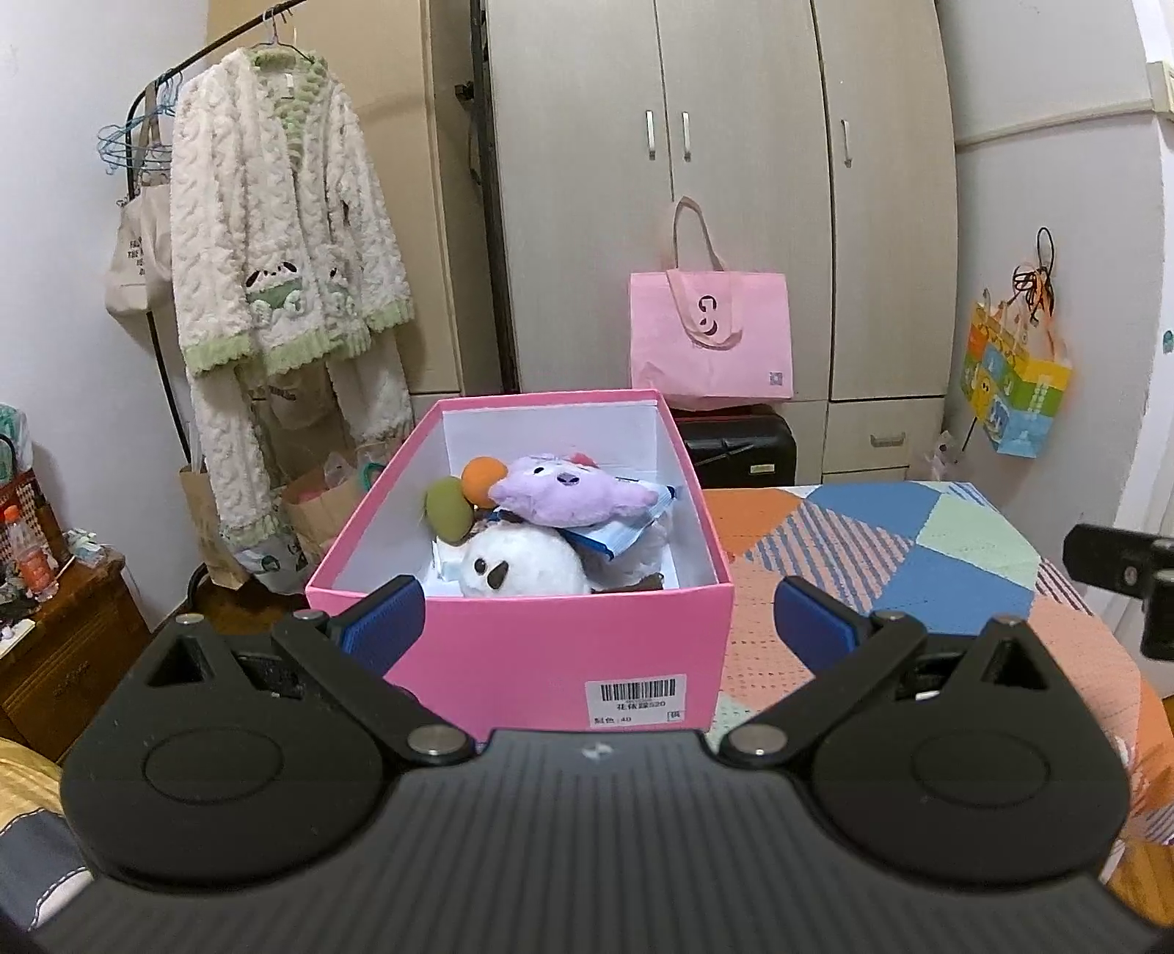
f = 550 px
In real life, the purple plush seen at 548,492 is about 0.092 m long.
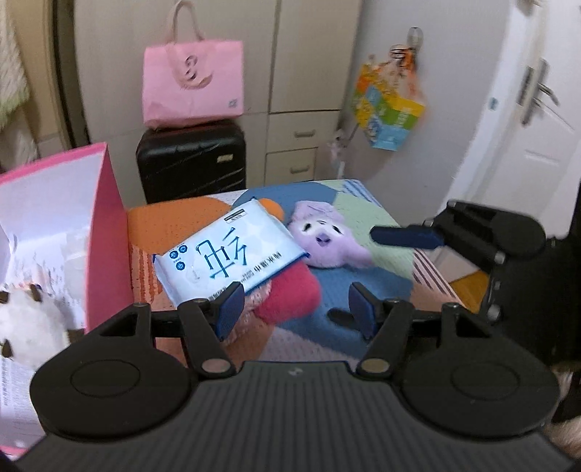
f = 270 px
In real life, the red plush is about 0.061 m long.
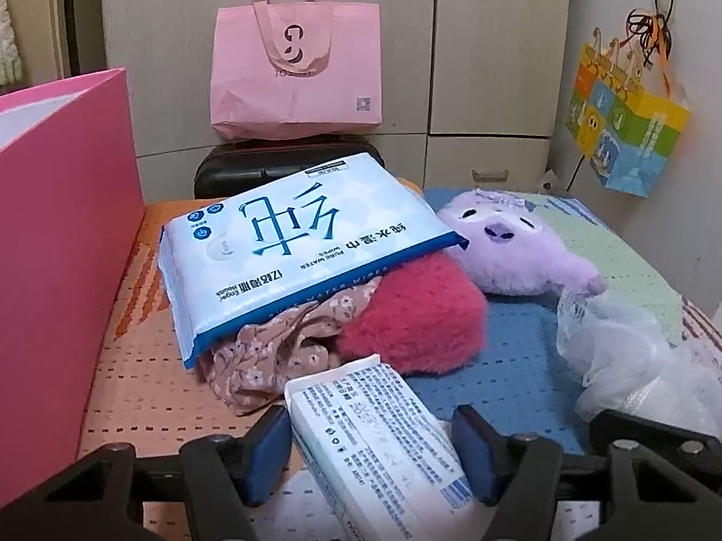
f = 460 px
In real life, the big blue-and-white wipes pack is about 0.119 m long.
